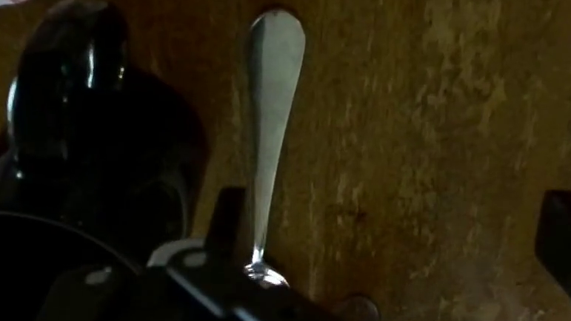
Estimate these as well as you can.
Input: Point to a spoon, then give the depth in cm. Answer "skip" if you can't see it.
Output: <277, 78>, 23 cm
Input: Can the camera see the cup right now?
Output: yep
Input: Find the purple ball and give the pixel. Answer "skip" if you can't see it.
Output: skip
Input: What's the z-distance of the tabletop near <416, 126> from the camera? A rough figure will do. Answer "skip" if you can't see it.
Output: From the look of it, the tabletop near <416, 126> is 24 cm from the camera.
